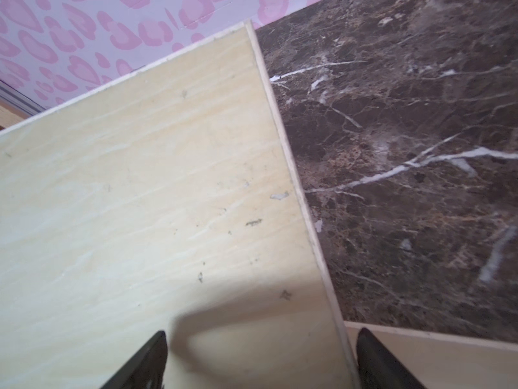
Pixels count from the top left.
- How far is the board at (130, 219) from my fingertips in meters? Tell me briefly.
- It measures 0.077 meters.
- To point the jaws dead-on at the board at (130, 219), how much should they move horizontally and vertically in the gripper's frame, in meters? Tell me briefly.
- You'd move 0.066 meters to the left and 0.031 meters up.
